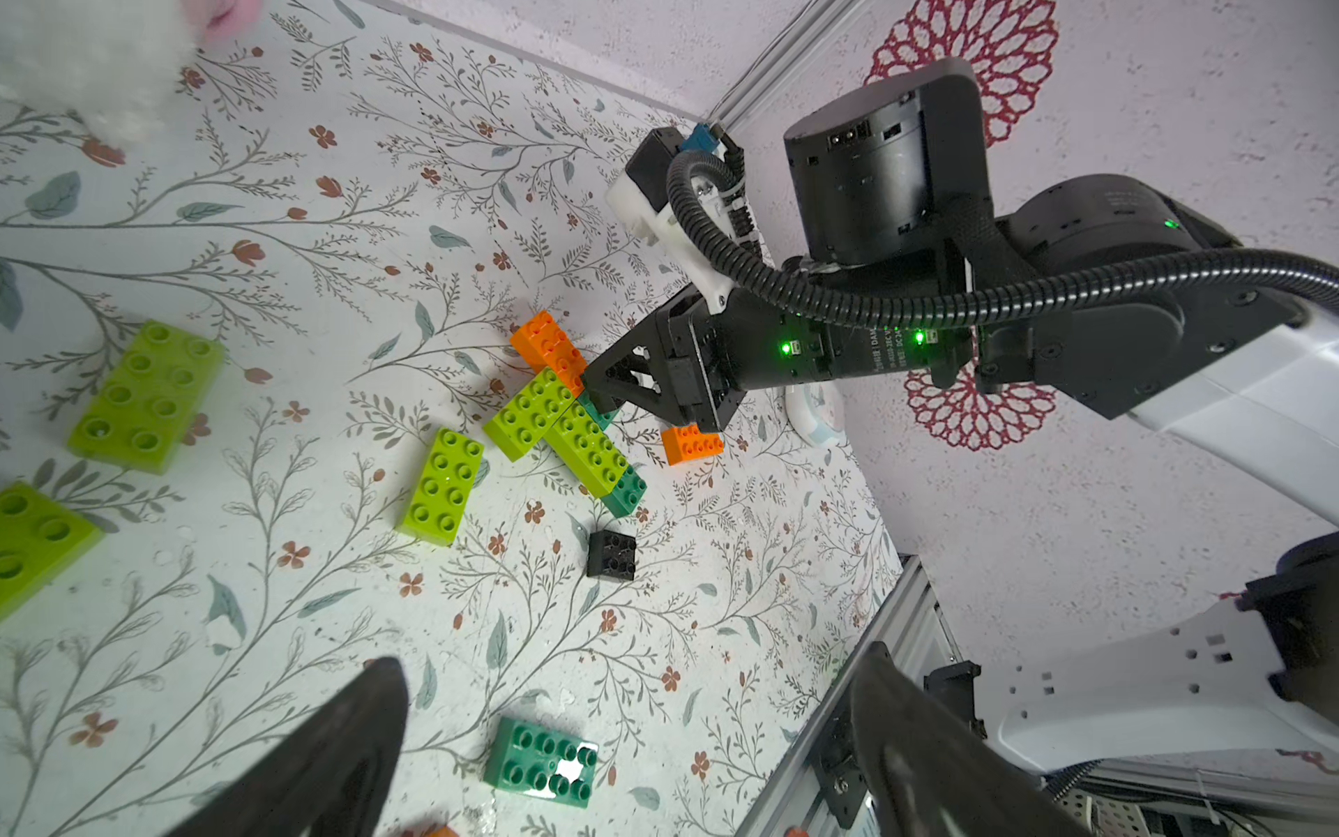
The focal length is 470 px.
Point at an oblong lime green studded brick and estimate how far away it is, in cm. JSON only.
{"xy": [434, 513], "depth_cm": 28.2}
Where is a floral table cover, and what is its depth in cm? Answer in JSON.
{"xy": [356, 210], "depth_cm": 33.2}
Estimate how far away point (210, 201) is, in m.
0.278
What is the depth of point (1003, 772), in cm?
6.2
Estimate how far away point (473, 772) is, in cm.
27.1
